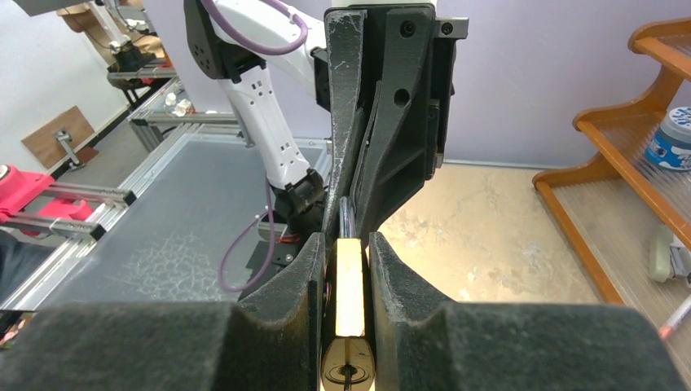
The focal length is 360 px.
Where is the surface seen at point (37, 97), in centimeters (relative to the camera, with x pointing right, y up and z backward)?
(-204.9, 67.8, -228.1)

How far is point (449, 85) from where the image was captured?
0.203 meters

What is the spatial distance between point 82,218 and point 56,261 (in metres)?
0.122

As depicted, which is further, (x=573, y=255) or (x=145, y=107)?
(x=145, y=107)

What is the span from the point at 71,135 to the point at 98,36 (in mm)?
1305

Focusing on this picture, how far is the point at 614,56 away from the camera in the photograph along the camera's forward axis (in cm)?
62.2

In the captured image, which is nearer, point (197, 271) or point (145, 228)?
point (197, 271)

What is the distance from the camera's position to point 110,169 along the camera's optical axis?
240.1 cm

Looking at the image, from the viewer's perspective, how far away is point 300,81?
0.364 meters

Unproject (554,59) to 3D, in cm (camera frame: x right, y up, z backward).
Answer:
(37.5, 26.3, -65.1)

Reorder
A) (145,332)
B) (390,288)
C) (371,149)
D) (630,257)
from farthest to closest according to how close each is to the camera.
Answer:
(630,257) → (371,149) → (390,288) → (145,332)

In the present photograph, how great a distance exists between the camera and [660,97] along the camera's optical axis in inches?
22.73

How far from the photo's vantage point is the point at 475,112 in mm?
767

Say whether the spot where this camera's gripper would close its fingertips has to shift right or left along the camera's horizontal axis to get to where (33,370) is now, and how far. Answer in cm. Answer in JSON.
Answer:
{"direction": "left", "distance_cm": 2.6}

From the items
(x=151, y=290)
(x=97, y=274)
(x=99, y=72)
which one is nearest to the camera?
(x=151, y=290)

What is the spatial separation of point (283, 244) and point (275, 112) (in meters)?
0.269

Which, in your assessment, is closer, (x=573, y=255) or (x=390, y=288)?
(x=390, y=288)

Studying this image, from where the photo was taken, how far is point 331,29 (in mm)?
183

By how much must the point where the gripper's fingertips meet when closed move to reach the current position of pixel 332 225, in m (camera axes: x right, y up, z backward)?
(-0.008, 0.004, -0.019)

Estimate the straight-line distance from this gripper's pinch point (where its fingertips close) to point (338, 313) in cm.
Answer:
5.0

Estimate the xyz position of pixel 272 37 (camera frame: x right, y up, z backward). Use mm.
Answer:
(-83, 170, -366)

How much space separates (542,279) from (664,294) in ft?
0.553

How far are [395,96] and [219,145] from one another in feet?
2.968

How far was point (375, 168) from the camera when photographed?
0.176 m

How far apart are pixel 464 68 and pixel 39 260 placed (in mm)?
1032

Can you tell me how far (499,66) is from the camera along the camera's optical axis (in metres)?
0.685

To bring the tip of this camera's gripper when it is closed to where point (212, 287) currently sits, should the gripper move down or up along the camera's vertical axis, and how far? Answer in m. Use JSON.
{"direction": "down", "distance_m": 0.144}
